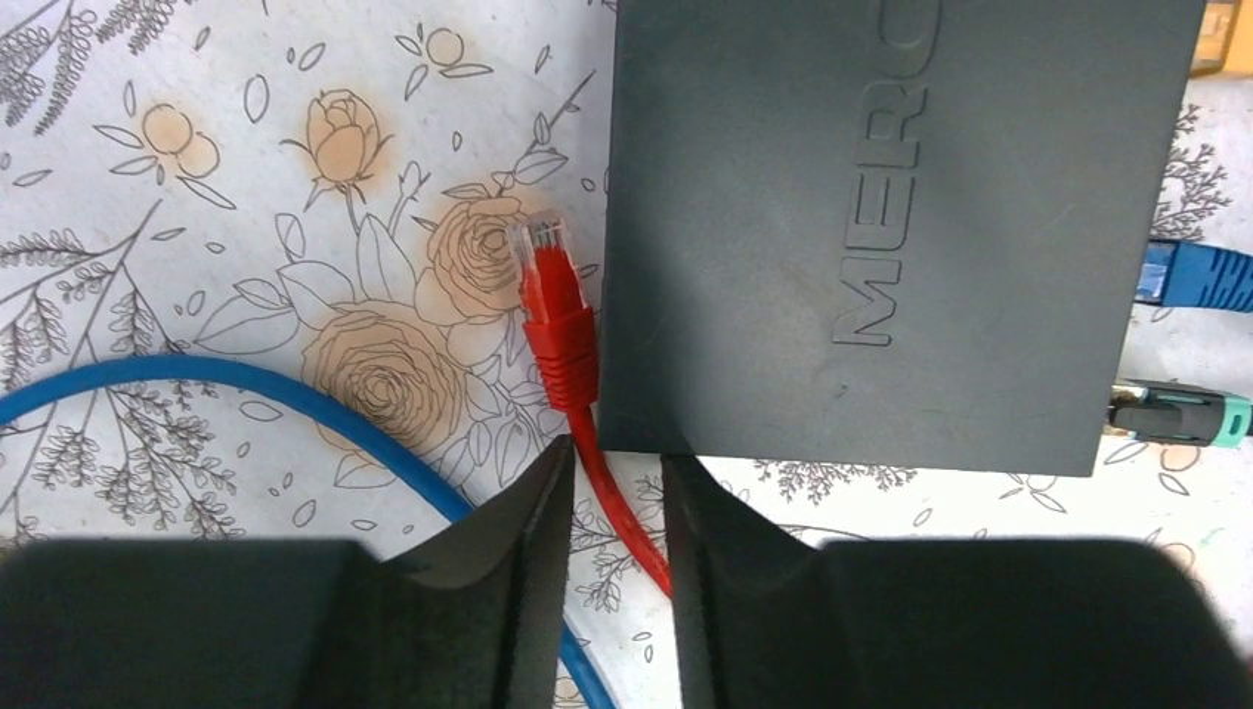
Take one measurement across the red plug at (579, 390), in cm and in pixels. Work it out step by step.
True size ≈ 8.2 cm
Edges: (527, 220), (629, 552)
Size in pixels = √((629 − 527)² + (552 − 220)²) = 347 px
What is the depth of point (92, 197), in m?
0.141
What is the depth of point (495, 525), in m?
0.090
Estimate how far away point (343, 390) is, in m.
0.150
